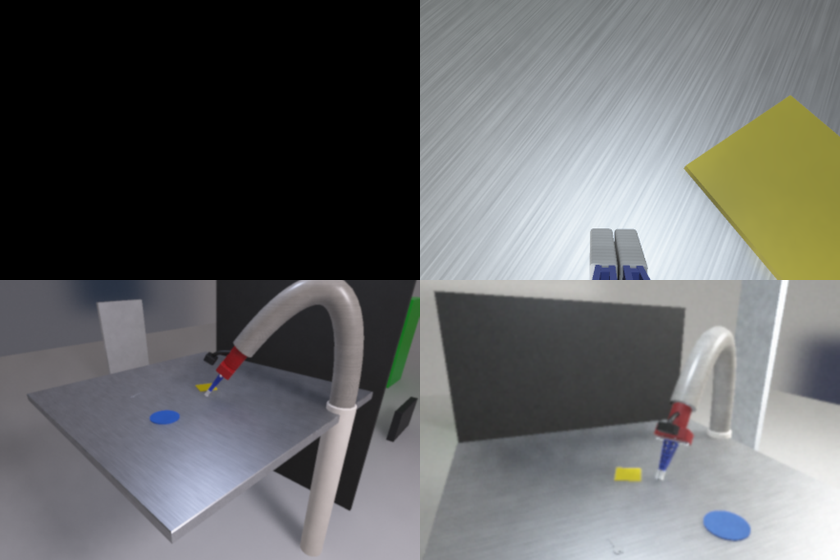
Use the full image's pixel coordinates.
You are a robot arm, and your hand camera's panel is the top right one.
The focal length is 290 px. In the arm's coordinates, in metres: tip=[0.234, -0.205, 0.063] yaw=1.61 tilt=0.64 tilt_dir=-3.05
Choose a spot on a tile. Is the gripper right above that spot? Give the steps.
Tile: at (790, 201)
Where the gripper would land if lowered vertically: (612, 245)
Error right in the image ~ 0.076 m
Error up in the image ~ 0.019 m
Image right, in the arm's axes = (cos(yaw), sin(yaw)) = (cos(1.61), sin(1.61)) = (-0.039, 0.999)
Image up, in the arm's axes = (-sin(yaw), cos(yaw)) = (-0.999, -0.039)
Move = error right * image right + error up * image up = 0.076 * (-0.039, 0.999) + 0.019 * (-0.999, -0.039) = (-0.022, 0.075) m
Target = tip + move = (0.234, -0.205) + (-0.022, 0.075) = (0.212, -0.130) m
Distance to move = sqrt((-0.022)**2 + 0.075**2) = 0.078 m
Lined up (within 0.02 m)? 0.078 >= 0.02, so no
